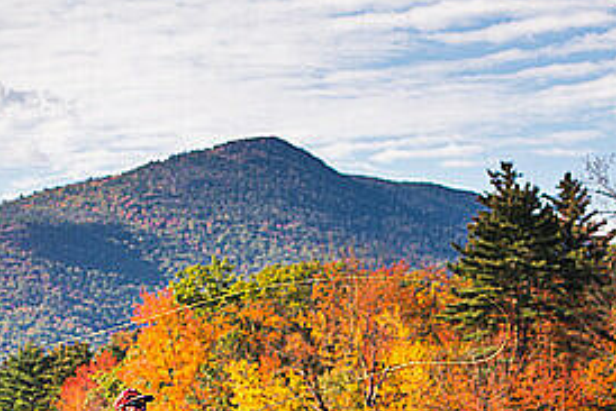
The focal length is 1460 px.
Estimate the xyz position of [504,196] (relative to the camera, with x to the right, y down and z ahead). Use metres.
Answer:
(7.74, -0.34, 57.50)

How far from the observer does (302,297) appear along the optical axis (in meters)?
63.9

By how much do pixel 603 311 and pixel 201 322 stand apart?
14.8m

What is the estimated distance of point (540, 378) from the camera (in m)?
44.5

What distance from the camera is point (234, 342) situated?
157ft

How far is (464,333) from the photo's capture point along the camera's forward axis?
54560 mm

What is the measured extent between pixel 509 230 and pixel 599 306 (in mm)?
6823

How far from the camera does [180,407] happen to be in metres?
47.1

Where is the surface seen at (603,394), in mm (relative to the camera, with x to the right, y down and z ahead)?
(9086, 5801, 44544)

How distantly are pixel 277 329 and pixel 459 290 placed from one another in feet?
31.1

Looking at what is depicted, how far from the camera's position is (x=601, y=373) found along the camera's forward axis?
4561 cm

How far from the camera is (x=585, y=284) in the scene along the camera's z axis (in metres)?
55.3

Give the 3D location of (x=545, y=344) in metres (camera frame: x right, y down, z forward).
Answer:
(8.12, 4.77, 49.70)

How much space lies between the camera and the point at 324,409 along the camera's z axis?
122 ft

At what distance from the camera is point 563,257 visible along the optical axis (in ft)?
189
